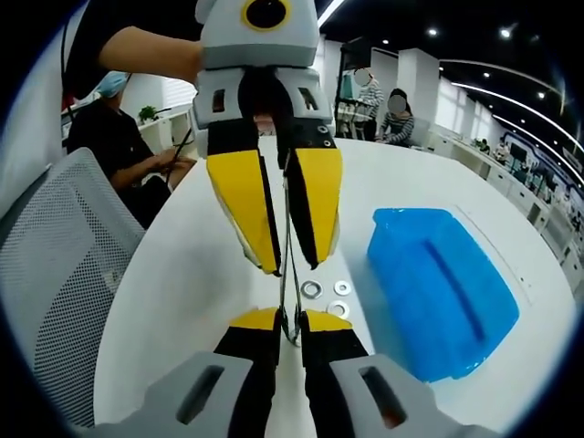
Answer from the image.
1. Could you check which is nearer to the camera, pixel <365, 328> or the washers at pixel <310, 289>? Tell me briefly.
It looks like pixel <365, 328> is nearer.
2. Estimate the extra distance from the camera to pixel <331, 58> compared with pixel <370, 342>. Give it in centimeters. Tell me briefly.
I'd say 276.0cm.
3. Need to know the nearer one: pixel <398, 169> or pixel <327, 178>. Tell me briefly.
Pixel <327, 178> is nearer.
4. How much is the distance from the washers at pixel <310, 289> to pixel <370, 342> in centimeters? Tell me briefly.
It comes to 7.0cm.
